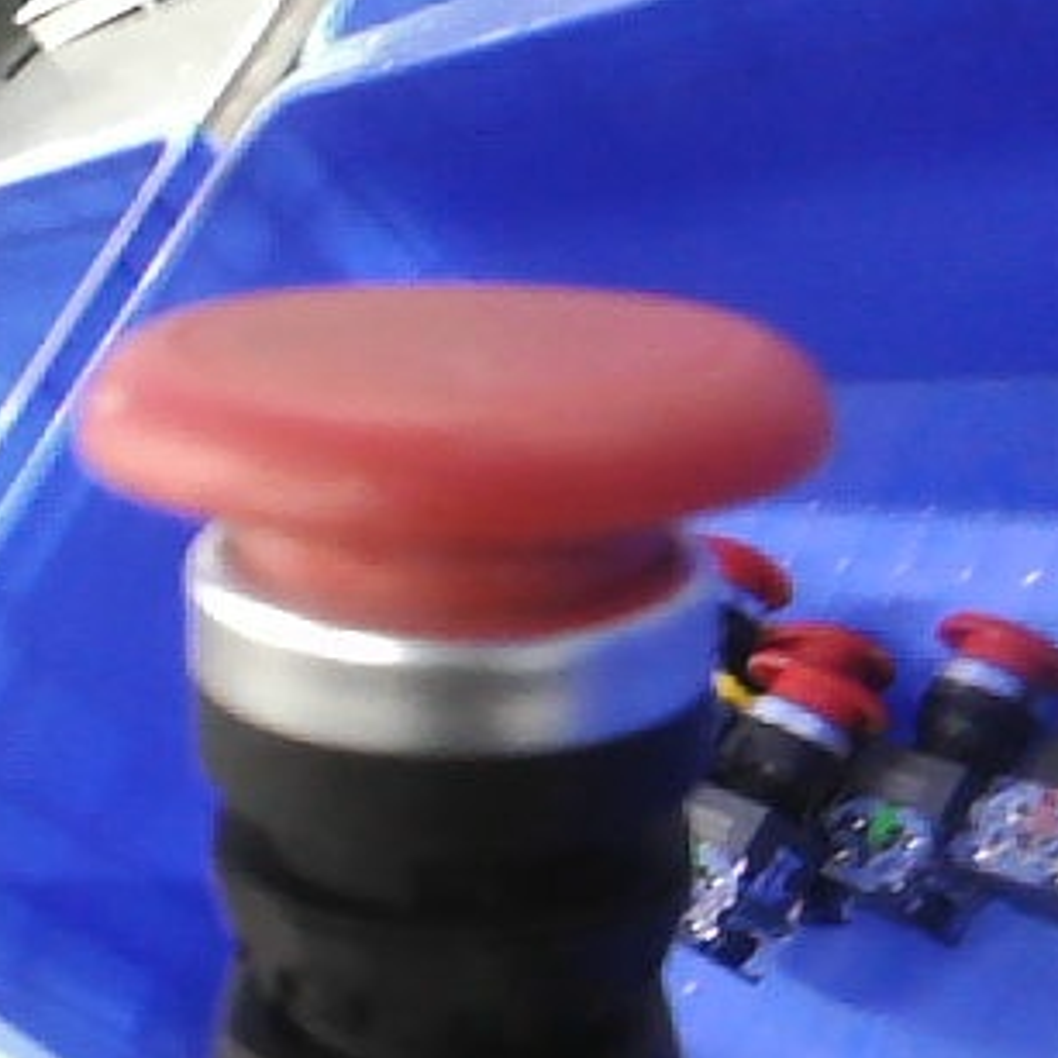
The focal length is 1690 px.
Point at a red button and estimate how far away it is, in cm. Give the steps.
Position in the image: (432, 460)
Edge pixels: (91, 461), (815, 461)
Apparent span = 815 - 91 = 724 px
True span ≈ 3.5 cm
Distance = focal length * true span / apparent span = 1690 * 3.5 / 724 = 8.2 cm
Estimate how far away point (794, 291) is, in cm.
51.5
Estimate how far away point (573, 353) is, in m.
0.083
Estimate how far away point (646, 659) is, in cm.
8.2
